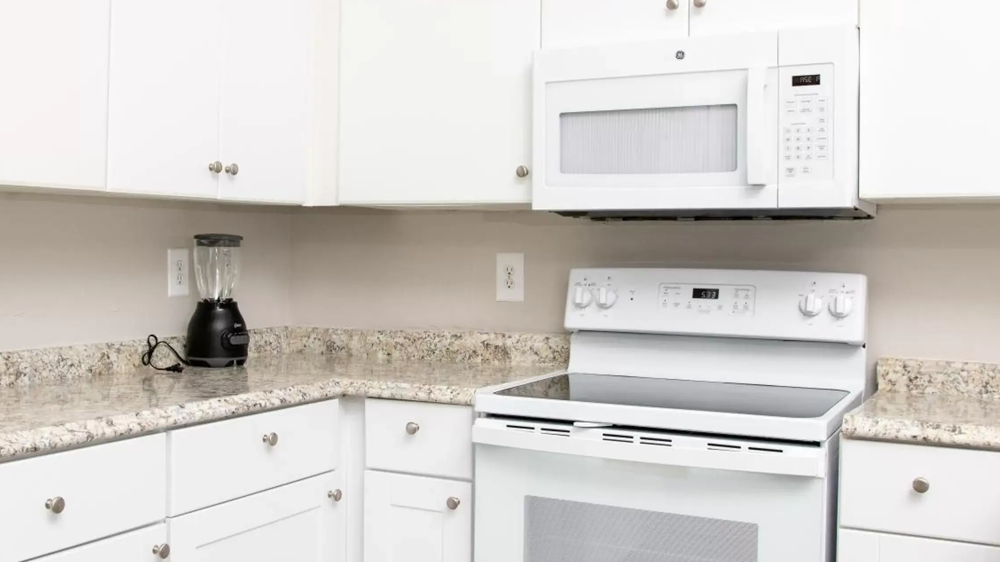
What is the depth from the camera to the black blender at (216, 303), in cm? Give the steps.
Edges: (226, 234), (215, 367)
Real size across the view ~ 33.2 cm
Size in pixels = sqrt((226 - 215)**2 + (367 - 234)**2) = 133 px
Focal length ~ 1080 px
Distance = focal length * real size / size in pixels = 1080 * 33.2 / 133 = 269.6 cm
